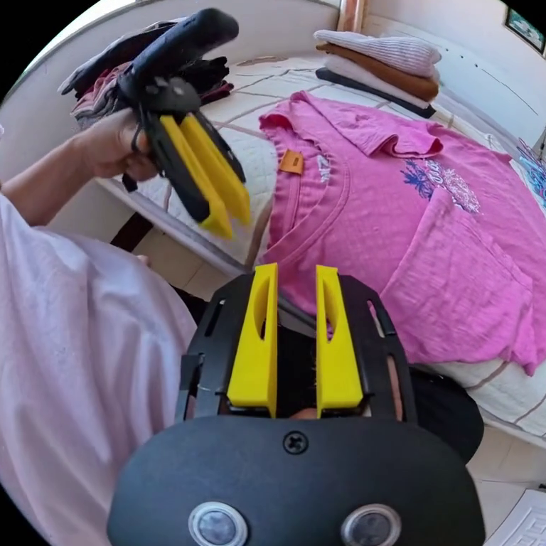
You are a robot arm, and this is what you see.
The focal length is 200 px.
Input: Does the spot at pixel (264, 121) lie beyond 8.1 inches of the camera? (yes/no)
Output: Yes.
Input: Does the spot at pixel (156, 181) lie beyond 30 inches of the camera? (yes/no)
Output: No.
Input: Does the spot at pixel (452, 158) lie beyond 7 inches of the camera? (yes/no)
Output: Yes.
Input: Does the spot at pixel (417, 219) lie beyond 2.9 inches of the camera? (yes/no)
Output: Yes.
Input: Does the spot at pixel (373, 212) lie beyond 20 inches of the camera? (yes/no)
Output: No.
